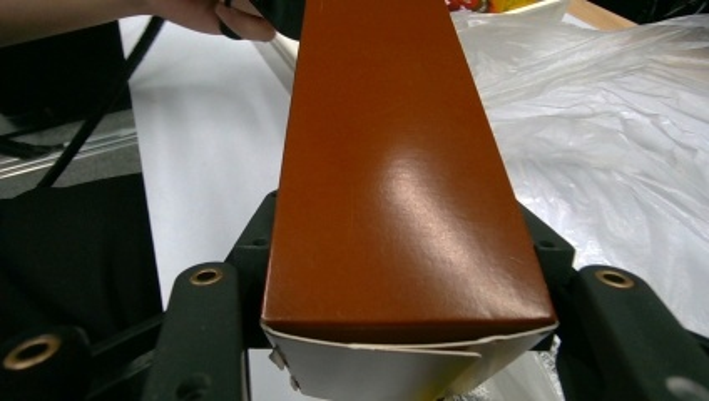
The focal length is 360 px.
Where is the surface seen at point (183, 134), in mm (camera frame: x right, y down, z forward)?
(-145, -56, 309)

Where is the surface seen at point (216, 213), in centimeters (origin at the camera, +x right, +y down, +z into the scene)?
(-9.7, 0.9, 25.6)

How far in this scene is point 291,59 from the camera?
36.4 centimetres

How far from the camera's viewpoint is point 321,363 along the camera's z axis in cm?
7.6

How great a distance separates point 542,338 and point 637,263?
0.211 metres

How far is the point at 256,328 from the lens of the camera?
7.6 centimetres

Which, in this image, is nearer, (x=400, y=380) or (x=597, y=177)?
(x=400, y=380)

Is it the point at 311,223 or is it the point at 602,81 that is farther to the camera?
the point at 602,81

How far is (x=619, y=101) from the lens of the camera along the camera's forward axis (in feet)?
0.755

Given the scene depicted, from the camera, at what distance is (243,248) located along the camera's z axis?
80 mm

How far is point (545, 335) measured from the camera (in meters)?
0.067

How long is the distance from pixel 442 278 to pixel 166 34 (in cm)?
46.6

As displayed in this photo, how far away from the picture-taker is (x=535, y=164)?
0.276 m

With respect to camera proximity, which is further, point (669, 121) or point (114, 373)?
point (669, 121)

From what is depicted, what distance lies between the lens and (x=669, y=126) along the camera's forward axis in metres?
0.228

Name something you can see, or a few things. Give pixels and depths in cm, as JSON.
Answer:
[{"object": "carton", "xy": [393, 167], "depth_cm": 8.5}]

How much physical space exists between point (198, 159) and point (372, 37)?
21.3 centimetres

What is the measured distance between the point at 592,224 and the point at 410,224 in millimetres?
224
